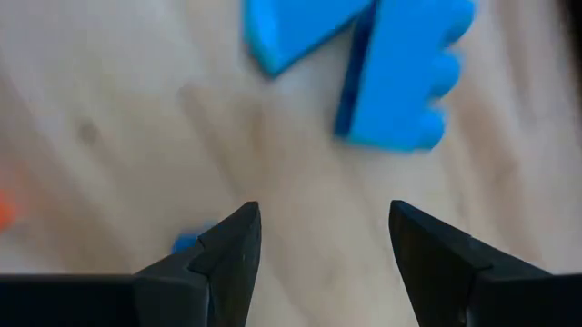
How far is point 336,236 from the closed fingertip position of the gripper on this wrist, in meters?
0.088

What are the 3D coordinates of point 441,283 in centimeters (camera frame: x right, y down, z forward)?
(3.6, 2.9, 7.2)

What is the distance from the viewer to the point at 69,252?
16.7 centimetres

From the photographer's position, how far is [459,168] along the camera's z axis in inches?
7.78

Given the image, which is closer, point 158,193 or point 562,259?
point 158,193

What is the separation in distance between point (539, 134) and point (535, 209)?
0.054 meters

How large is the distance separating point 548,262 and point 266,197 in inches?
8.65

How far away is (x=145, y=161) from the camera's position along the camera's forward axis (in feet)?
0.545

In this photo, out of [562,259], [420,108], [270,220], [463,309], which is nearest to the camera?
[463,309]

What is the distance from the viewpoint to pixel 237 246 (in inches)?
3.02

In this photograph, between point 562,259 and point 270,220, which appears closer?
point 270,220

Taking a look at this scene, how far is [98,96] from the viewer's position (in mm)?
157

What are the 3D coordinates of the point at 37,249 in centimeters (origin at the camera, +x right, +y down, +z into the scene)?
(-14.4, 4.7, 16.4)

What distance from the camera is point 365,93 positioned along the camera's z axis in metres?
0.147

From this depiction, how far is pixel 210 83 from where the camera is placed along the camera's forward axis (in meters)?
0.165

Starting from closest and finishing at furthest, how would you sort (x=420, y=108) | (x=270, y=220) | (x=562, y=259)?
(x=420, y=108)
(x=270, y=220)
(x=562, y=259)

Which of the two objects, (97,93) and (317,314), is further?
(317,314)

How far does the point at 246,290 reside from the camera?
86mm

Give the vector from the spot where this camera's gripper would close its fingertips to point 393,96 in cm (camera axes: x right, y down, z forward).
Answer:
(3.9, -5.3, 4.0)

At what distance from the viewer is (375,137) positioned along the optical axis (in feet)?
0.498

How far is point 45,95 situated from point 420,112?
19.6 cm

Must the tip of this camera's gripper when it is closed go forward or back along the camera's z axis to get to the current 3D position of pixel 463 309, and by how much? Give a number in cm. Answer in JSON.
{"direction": "back", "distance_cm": 4.5}

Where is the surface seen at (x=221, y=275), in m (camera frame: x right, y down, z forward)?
(-0.017, 0.025, 0.066)

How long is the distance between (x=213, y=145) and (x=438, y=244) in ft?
0.433

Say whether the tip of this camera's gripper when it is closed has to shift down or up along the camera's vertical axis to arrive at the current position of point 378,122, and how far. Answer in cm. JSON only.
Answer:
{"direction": "up", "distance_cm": 4.0}

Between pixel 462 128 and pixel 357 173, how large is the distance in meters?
0.077

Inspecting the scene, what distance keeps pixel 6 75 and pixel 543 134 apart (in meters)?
0.324
